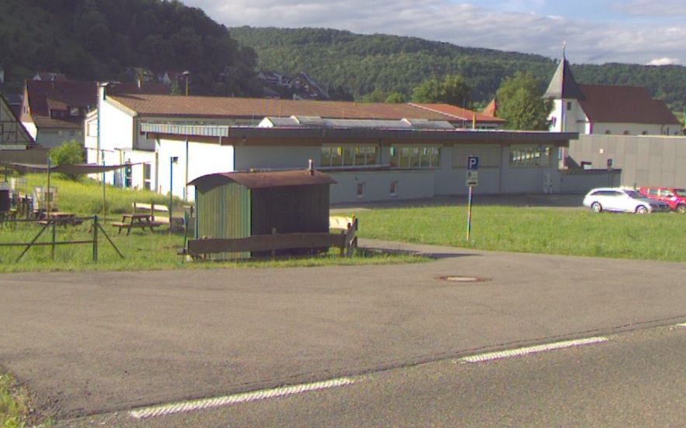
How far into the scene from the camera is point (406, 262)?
557 inches

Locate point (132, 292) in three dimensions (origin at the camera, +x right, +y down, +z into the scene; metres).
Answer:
(-2.64, 0.97, 9.33)

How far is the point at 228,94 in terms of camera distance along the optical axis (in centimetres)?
7455

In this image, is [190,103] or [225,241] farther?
[190,103]

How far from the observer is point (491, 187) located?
202ft

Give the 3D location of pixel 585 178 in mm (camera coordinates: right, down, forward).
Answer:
(20481, -3113, 70790)

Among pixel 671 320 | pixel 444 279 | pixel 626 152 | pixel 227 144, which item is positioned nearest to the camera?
pixel 671 320

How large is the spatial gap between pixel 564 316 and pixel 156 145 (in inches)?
2082

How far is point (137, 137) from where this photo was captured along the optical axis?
62762mm

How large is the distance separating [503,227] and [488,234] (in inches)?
130

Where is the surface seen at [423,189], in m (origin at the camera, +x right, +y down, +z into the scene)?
(5.53, -1.79, 56.69)

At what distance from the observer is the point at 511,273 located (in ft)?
41.2

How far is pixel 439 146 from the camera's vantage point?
194 ft

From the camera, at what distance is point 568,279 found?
11.7 metres

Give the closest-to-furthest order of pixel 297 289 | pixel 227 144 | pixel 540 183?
pixel 297 289, pixel 227 144, pixel 540 183

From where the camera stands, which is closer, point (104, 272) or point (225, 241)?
point (104, 272)

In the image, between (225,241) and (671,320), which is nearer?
(671,320)

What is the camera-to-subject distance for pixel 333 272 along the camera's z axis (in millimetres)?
12157

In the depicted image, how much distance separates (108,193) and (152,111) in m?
23.5

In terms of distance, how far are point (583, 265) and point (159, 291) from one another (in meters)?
7.58

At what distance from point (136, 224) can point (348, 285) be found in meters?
21.1

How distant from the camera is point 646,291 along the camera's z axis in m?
10.4

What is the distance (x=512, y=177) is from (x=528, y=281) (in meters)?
54.0
